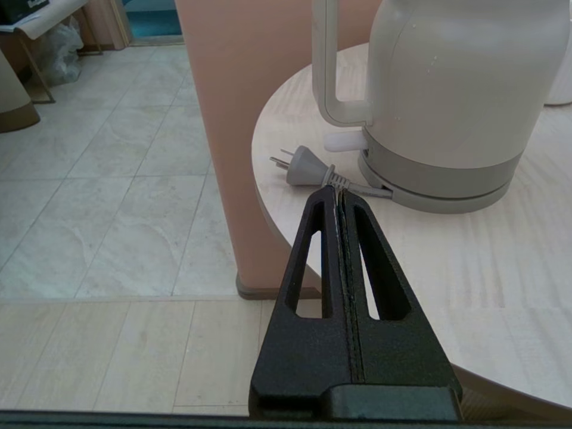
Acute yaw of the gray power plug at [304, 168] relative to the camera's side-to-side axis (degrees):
10°
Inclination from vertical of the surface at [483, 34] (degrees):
14°
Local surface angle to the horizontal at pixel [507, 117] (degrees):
87°
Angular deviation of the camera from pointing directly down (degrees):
46°
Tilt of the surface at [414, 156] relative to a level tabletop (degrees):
86°
